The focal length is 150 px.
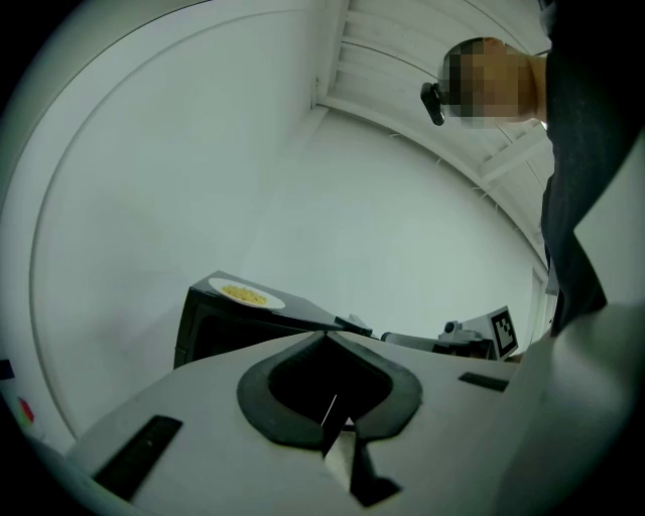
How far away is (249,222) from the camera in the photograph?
0.956 m

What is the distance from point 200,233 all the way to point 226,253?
279 mm

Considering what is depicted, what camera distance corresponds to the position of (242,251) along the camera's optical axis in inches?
36.56

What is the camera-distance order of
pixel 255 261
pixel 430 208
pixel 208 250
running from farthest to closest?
pixel 430 208, pixel 255 261, pixel 208 250

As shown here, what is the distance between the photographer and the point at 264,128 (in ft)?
2.384

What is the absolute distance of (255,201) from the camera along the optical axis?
97.2 cm

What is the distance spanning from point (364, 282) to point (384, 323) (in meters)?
0.334

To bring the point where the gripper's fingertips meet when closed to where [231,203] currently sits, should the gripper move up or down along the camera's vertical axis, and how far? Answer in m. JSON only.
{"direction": "up", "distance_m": 0.360}

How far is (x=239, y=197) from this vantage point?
0.807m

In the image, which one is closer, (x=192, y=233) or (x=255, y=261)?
(x=192, y=233)

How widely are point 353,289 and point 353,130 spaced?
1434 mm

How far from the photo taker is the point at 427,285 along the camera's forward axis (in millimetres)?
1064

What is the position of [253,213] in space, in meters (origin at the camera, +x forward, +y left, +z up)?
(0.968, 0.484, 0.302)

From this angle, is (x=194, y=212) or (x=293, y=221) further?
(x=293, y=221)

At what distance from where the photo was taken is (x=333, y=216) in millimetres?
1045

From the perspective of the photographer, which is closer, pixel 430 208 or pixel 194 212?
pixel 194 212

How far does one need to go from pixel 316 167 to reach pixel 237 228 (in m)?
0.742

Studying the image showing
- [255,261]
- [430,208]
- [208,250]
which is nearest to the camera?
[208,250]

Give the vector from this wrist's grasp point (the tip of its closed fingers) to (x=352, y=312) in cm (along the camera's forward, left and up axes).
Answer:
(86.5, -18.2, -32.3)

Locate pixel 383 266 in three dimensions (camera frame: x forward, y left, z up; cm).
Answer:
(104.0, -42.4, -6.9)

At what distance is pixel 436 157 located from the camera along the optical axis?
1.271 meters

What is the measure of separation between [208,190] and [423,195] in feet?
5.164

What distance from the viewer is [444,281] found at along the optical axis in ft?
3.573

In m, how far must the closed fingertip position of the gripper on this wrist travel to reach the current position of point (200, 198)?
0.766

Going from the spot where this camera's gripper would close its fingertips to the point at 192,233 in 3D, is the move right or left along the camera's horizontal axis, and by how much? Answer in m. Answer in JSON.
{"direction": "left", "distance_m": 0.609}

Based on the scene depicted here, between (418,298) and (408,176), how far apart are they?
1.058m

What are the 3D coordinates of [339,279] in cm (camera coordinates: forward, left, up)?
(99.4, -10.1, -15.1)
